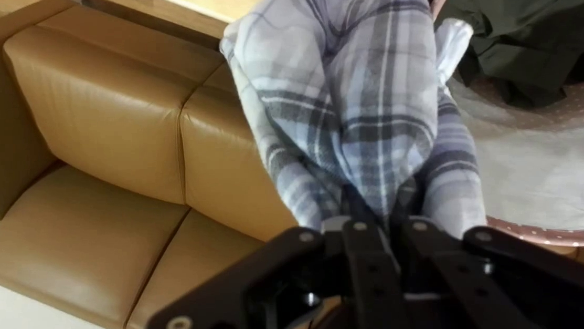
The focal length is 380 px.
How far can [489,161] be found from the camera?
509 mm

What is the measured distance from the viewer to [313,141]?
6.16 inches

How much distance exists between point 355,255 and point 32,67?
4.559ft

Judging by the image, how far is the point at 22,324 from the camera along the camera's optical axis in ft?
4.434

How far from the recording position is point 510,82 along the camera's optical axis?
1.893 ft

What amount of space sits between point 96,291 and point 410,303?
1446 millimetres

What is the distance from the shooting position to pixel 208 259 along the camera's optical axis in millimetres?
1378

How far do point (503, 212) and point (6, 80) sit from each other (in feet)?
4.601

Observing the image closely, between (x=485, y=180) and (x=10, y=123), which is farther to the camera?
(x=10, y=123)

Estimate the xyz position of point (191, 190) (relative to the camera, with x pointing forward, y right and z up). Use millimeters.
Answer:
(1373, -357, -93)

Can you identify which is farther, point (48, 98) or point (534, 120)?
point (48, 98)

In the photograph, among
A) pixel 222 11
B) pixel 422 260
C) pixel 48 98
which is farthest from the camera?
pixel 48 98

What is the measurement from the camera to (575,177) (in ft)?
1.537

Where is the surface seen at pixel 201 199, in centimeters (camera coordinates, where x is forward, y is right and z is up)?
(139.2, -32.7, -12.6)

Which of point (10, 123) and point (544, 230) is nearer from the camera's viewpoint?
point (544, 230)

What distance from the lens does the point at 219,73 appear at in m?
1.279

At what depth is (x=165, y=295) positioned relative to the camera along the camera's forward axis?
1.311 m

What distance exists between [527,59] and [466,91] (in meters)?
0.088

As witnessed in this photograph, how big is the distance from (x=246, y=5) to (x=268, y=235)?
2.670 ft

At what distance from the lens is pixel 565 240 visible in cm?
41.1

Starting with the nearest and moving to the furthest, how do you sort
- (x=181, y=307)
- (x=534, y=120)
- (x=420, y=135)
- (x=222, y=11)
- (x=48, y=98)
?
1. (x=181, y=307)
2. (x=420, y=135)
3. (x=534, y=120)
4. (x=222, y=11)
5. (x=48, y=98)

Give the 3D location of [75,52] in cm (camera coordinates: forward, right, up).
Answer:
(120.5, -66.2, 34.3)

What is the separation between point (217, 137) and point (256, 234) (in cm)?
43.9
